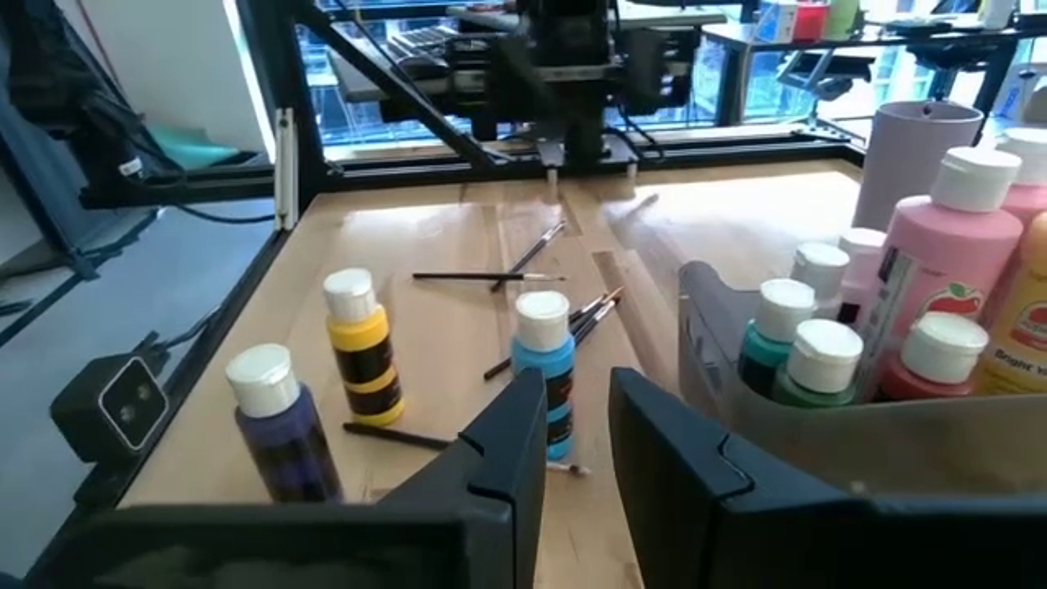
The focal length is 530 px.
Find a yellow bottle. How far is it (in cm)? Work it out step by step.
Location: (357, 321)
Opposite edges: (336, 355), (390, 341)
Apparent size = sqrt((390 - 336)^2 + (355 - 341)^2) = 56 px
True size ≈ 3.1 cm
Distance from the camera = focal length * true size / apparent size = 530 * 3.1 / 56 = 29.3 cm
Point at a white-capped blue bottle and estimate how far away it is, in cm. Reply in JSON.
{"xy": [543, 342], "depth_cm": 26.6}
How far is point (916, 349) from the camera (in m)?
0.248
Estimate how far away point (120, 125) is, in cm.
63.4
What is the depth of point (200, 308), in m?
2.023
